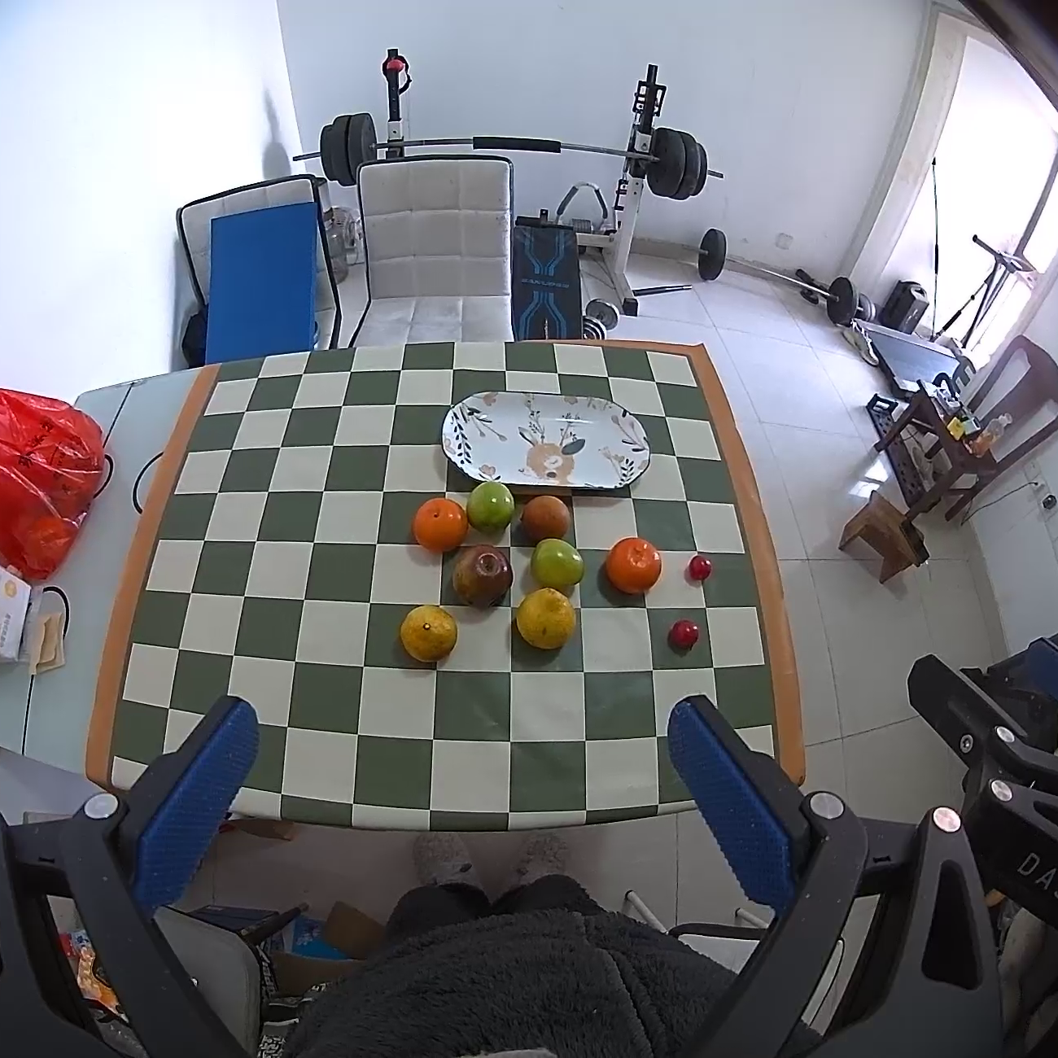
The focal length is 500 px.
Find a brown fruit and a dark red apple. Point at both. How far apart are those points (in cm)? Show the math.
Brown fruit: at (544, 517), depth ≈ 56.5 cm
Dark red apple: at (483, 574), depth ≈ 52.9 cm
Offset across the image ≈ 9.6 cm
Depth offset = 56.5 - 52.9 = 3.6 cm
Total distance = sqrt(offset across the image^2 + depth offset^2) = sqrt(9.6^2 + 3.6^2) = 10.3 cm
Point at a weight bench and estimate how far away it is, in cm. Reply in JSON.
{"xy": [546, 278], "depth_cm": 175.8}
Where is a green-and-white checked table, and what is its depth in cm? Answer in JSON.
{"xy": [326, 717], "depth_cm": 51.4}
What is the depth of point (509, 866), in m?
0.991
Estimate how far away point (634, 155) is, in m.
1.452
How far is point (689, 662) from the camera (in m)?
0.533
